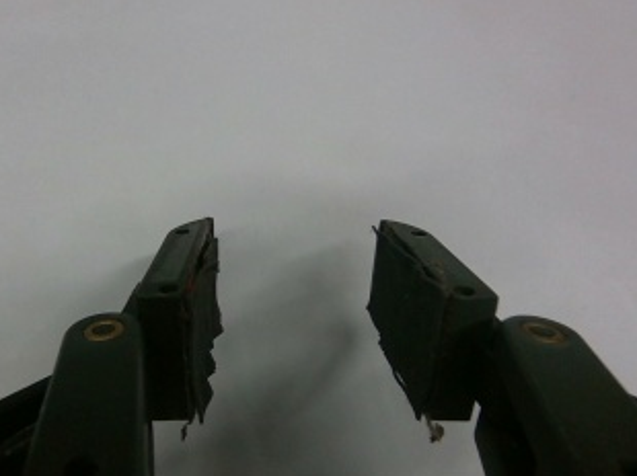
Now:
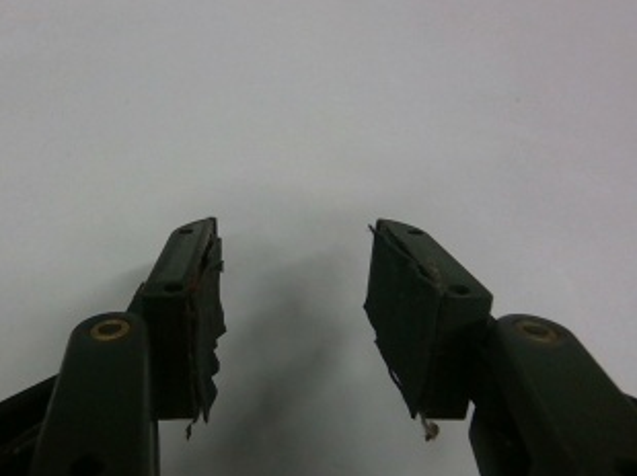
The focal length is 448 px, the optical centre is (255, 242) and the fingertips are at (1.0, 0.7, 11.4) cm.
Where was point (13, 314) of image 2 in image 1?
[16, 305]
